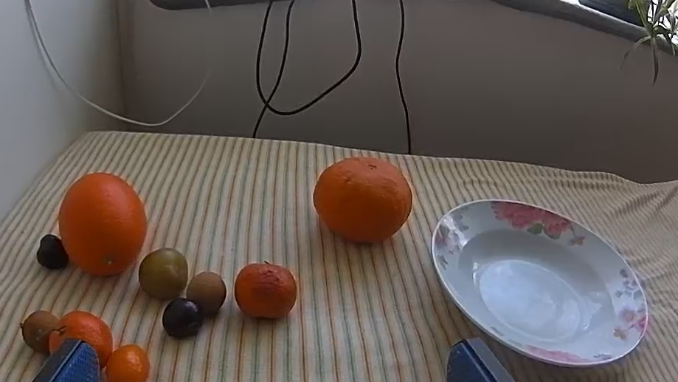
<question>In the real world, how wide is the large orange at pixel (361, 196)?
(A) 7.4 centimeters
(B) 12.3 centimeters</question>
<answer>(A)</answer>
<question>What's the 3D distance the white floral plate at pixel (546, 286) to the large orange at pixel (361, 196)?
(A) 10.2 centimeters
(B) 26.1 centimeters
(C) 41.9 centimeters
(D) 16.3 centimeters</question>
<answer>(D)</answer>
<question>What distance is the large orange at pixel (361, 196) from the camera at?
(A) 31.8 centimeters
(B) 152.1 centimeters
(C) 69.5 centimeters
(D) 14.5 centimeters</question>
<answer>(A)</answer>
